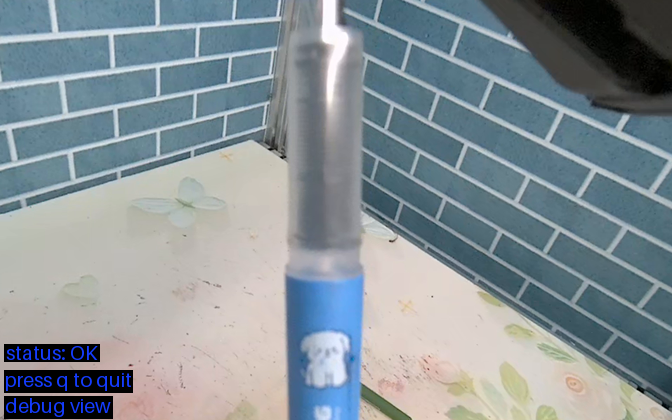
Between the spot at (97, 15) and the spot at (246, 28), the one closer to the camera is the spot at (97, 15).
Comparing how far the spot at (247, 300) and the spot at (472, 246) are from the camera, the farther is the spot at (472, 246).
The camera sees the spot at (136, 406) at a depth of 37.8 centimeters.
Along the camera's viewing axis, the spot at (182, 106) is 68.3 centimeters out.
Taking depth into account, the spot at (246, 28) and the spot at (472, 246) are 44.5 centimeters apart.
